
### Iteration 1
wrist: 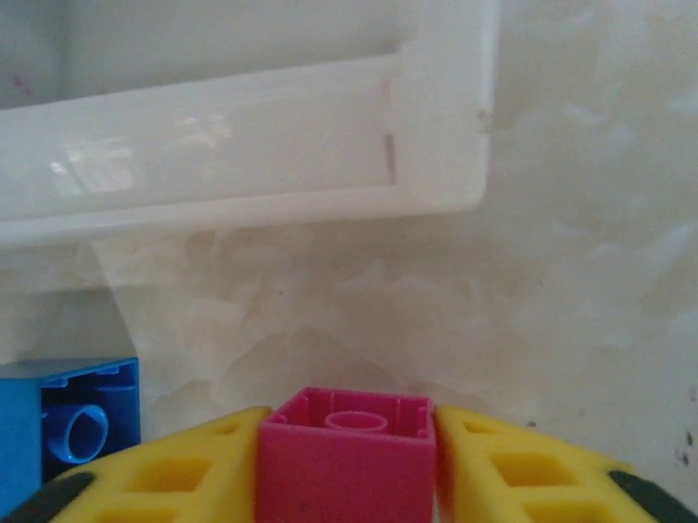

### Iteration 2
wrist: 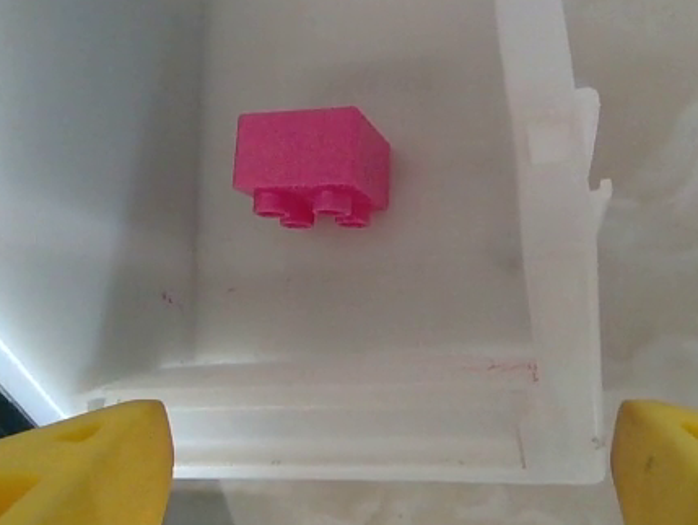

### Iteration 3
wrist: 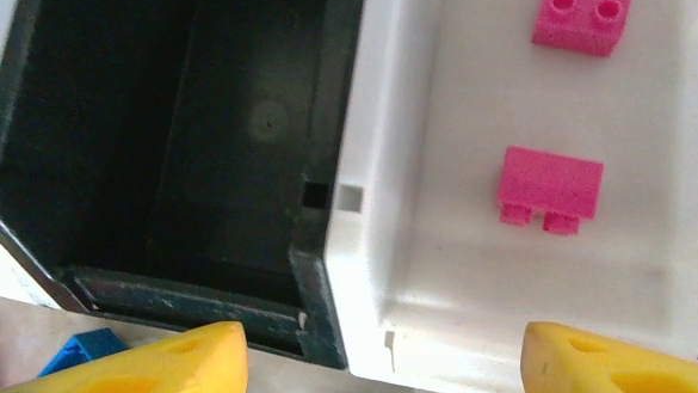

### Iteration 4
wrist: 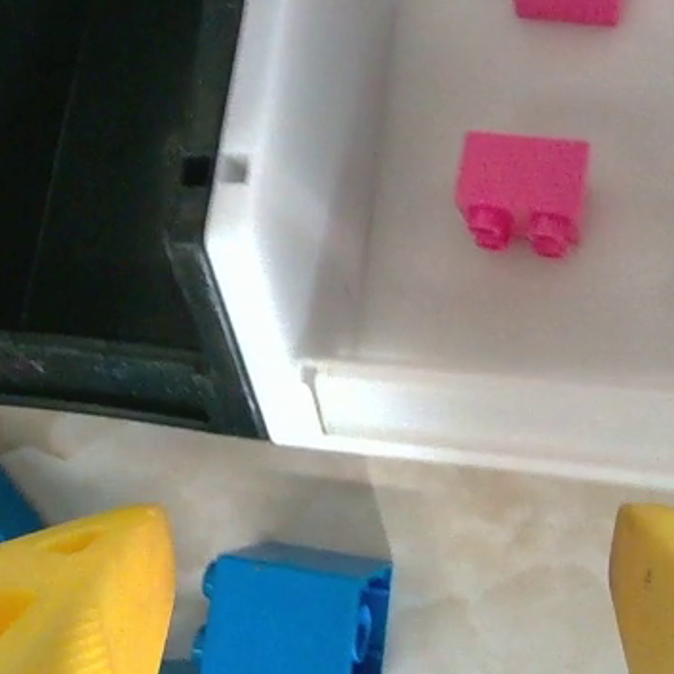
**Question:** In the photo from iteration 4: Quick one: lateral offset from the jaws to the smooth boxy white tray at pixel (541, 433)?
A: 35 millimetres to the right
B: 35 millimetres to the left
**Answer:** A

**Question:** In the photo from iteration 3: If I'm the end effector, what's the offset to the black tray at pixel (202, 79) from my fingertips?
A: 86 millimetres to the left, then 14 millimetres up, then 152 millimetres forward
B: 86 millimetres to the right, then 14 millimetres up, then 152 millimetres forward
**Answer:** A

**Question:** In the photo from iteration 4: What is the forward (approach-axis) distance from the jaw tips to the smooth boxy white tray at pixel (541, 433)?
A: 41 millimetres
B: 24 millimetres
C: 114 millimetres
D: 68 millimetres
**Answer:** D

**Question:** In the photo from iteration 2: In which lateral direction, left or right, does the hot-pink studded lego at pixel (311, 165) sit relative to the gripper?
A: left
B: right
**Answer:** A

